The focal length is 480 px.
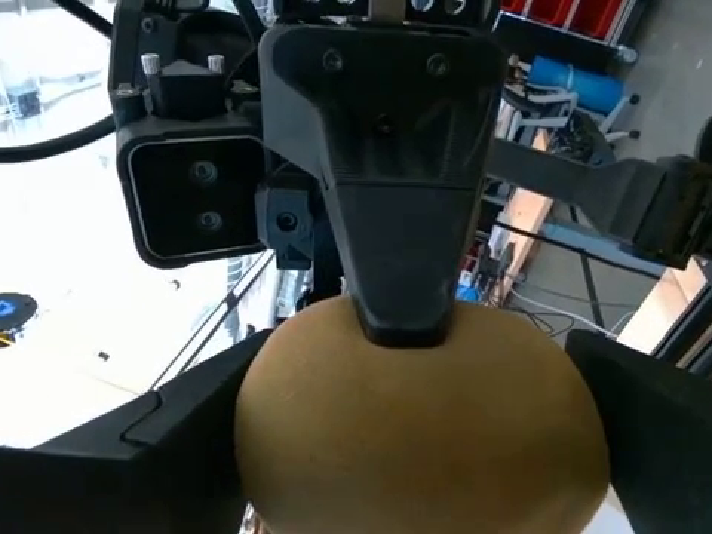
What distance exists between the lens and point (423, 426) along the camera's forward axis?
0.07 meters

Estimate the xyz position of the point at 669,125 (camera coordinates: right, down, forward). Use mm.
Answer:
(1719, -777, 2519)

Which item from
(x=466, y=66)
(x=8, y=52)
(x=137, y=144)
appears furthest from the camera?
(x=8, y=52)

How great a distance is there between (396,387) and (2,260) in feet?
11.18

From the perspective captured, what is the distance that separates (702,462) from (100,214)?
370.6 cm

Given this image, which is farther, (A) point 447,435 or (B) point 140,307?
(B) point 140,307

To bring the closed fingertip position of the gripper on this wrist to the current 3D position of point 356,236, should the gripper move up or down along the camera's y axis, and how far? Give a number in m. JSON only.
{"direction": "up", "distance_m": 0.025}

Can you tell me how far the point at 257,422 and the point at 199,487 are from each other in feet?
0.04

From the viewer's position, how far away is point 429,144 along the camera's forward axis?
101 millimetres

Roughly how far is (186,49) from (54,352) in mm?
3574

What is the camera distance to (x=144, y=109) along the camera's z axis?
0.15 metres

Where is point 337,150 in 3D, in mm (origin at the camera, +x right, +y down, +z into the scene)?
(-3, -23, 96)

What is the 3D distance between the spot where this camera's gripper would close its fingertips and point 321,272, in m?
0.07

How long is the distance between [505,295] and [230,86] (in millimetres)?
1831

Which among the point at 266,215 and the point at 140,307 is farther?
the point at 140,307

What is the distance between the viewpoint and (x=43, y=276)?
121.53 inches

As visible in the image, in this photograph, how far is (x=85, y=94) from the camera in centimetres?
278.5

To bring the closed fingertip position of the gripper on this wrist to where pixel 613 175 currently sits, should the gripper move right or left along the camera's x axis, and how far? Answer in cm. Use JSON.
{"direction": "right", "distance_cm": 20.2}

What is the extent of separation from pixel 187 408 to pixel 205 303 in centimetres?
441.5

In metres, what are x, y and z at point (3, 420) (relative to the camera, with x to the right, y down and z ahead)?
(-2.081, 0.910, 2.938)

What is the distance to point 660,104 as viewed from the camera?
2701mm

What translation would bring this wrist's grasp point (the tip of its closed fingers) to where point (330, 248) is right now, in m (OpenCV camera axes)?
(-0.025, -0.026, 0.056)

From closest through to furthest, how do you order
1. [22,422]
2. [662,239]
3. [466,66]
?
[466,66] → [662,239] → [22,422]

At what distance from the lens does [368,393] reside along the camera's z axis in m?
0.07

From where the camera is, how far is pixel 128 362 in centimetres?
365.3

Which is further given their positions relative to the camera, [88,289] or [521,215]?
[88,289]

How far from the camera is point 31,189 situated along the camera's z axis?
9.342 feet
